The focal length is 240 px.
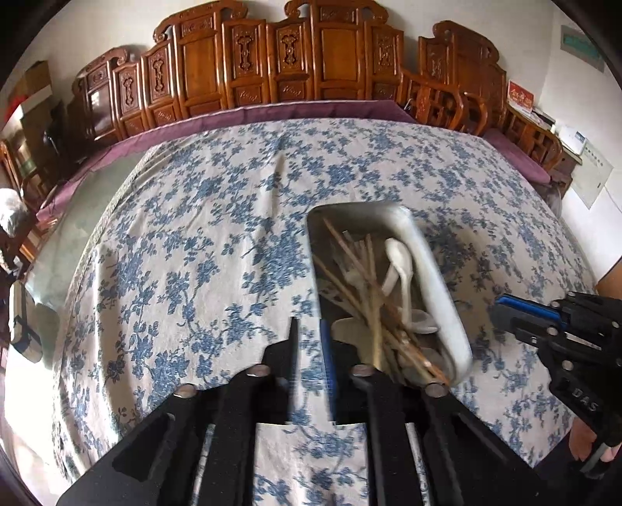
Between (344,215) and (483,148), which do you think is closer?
(344,215)

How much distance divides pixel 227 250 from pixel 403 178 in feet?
1.046

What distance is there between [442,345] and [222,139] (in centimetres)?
58.9

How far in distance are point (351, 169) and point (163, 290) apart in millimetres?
352

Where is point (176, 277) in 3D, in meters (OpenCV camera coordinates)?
(-0.169, 0.016, 0.267)

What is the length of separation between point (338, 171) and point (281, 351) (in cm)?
36.0

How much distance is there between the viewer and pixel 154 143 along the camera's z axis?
80.2cm

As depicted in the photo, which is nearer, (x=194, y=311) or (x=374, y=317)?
(x=374, y=317)

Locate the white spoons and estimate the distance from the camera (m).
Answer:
[398, 255], 0.251 m

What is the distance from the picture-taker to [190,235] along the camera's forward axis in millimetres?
307

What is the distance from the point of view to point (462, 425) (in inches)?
1.92

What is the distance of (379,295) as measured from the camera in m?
0.228

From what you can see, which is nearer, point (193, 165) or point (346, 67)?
point (193, 165)

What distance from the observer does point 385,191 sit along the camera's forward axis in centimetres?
36.0

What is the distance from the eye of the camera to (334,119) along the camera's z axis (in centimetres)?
54.6

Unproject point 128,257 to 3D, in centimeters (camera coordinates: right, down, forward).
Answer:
(-27.8, -1.1, 28.8)

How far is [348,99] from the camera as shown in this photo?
3.305 feet

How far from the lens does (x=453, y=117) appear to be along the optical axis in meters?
0.660
